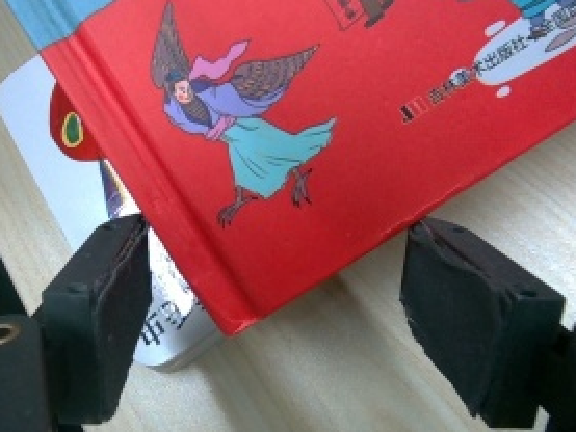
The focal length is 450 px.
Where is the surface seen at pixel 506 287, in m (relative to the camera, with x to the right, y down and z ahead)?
(0.032, 0.011, 0.071)

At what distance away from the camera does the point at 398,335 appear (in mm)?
121

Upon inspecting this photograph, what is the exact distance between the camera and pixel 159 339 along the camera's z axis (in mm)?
115

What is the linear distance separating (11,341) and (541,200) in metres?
0.133

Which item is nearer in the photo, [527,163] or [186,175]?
[186,175]

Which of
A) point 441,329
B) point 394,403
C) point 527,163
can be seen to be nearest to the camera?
point 441,329

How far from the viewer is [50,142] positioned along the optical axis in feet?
0.479

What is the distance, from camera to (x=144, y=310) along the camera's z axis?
0.085 m

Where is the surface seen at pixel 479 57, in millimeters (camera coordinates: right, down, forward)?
(38, -32, 96)

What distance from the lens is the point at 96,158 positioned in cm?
14.1

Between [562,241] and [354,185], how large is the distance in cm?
6.9

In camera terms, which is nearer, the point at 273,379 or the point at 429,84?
the point at 429,84

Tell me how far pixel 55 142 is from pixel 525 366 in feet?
0.474

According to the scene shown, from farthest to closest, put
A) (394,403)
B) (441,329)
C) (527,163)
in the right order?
(527,163) > (394,403) > (441,329)

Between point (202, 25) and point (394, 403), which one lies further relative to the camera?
point (394, 403)

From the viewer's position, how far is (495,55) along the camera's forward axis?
0.317ft

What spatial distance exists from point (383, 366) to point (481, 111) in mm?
65

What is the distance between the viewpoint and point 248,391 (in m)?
0.118

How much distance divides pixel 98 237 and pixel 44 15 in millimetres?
47

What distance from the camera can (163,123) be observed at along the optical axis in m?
0.089

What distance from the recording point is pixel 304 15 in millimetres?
92

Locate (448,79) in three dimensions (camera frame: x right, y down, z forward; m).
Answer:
(0.032, -0.028, 0.096)

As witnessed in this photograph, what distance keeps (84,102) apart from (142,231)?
0.094ft
